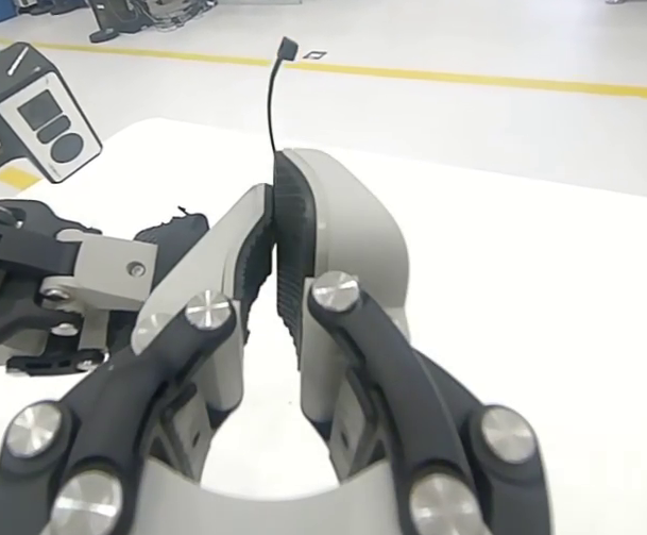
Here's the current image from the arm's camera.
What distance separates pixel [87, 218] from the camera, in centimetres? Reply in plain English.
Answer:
About 60.9 cm from the camera.
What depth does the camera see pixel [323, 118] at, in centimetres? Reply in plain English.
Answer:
Estimated at 216.1 cm.
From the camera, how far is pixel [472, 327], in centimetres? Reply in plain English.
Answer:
The camera is 43.2 cm from pixel [472, 327].
